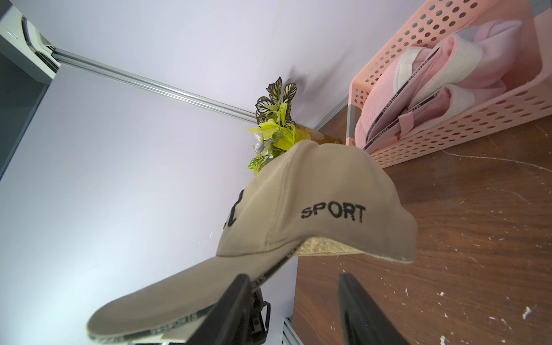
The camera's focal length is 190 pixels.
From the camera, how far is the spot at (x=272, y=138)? 0.529 meters.
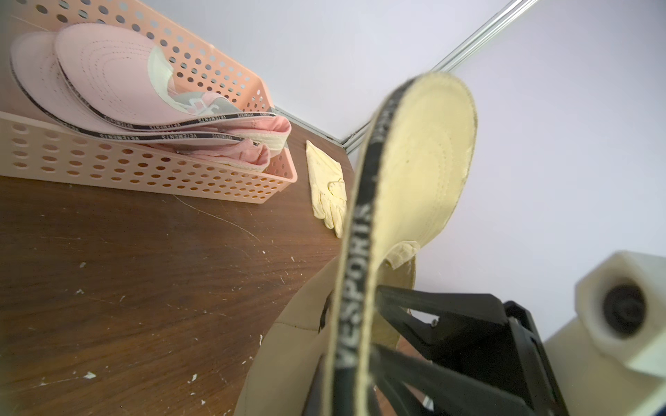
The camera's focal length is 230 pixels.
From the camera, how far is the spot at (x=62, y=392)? 0.175 meters.
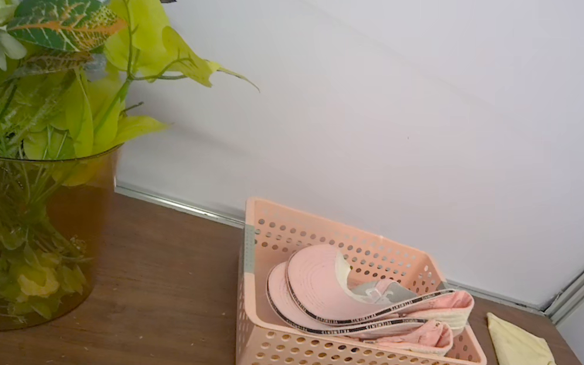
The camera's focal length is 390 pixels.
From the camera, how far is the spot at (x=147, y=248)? 0.494 meters.
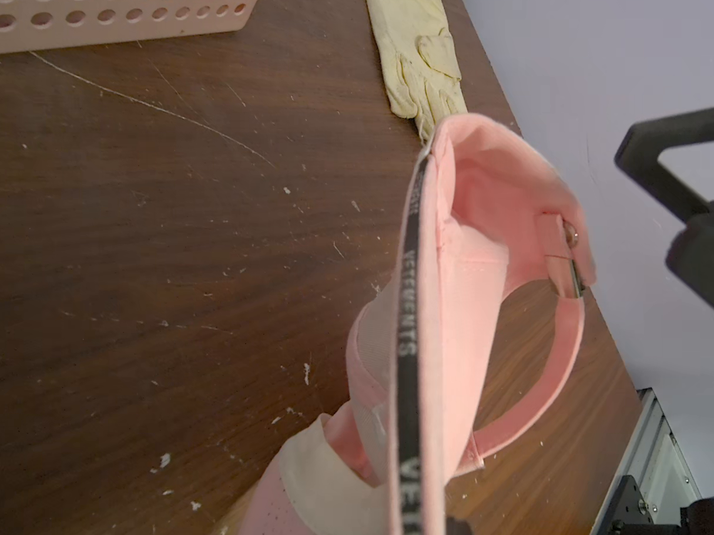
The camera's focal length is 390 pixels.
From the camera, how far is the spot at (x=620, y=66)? 0.517 meters.
